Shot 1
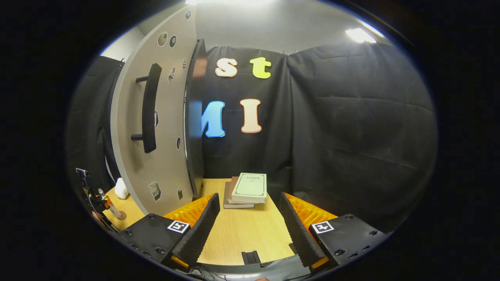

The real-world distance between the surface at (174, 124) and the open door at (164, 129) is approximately 7.1 cm.
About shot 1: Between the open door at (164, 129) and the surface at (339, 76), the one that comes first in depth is the open door at (164, 129).
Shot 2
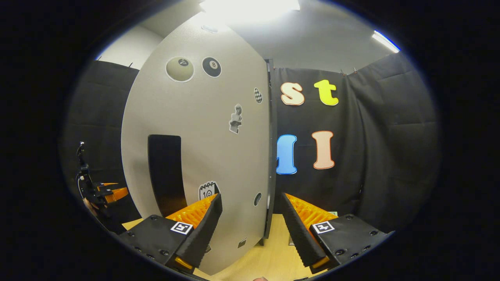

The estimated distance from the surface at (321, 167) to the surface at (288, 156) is 25.1 cm.
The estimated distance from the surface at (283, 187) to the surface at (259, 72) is 80.0 cm.
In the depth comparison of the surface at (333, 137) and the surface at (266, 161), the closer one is the surface at (266, 161).
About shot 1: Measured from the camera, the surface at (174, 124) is 33.1 cm away.
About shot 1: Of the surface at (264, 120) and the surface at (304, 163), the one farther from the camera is the surface at (264, 120).
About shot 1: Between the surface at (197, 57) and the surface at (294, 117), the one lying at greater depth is the surface at (294, 117).
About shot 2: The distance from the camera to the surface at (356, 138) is 68.1 cm.
